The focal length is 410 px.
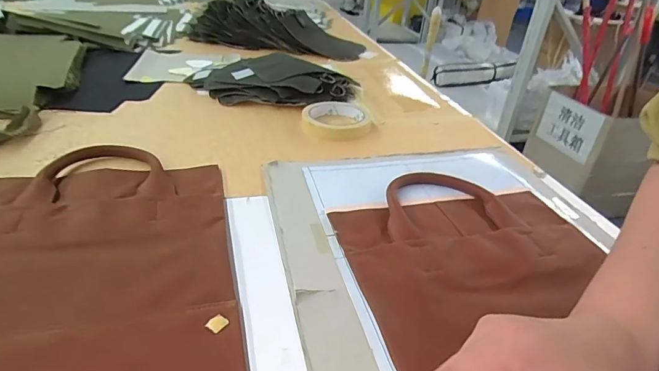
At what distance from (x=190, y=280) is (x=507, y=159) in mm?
415

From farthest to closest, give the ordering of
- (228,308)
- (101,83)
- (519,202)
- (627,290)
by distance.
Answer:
(101,83) > (519,202) > (228,308) > (627,290)

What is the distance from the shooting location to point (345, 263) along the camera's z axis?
1.148ft

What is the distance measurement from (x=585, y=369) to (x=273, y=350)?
179 mm

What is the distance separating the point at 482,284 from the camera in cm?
33.1

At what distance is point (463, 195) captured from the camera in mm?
447

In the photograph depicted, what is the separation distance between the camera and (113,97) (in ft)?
2.229

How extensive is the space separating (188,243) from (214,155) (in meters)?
0.166

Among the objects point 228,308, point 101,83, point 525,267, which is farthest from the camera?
point 101,83

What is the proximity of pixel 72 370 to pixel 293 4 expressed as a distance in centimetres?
149.1

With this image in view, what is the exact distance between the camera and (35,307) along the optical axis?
279mm

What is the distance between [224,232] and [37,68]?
0.660 m

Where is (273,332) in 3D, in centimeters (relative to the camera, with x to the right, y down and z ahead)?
(-3.9, 10.3, 28.6)

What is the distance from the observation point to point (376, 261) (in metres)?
0.344

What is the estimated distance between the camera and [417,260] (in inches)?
13.57

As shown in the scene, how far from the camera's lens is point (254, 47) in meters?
0.923

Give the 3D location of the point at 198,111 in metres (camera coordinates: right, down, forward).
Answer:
(-0.192, -0.108, 0.605)

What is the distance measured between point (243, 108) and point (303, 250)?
1.098 ft

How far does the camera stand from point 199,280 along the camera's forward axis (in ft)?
1.030

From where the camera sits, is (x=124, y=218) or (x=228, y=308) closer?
(x=228, y=308)

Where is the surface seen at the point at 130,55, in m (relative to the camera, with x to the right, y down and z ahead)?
(-0.394, -0.257, 0.819)

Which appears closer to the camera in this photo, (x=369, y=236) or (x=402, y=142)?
(x=369, y=236)
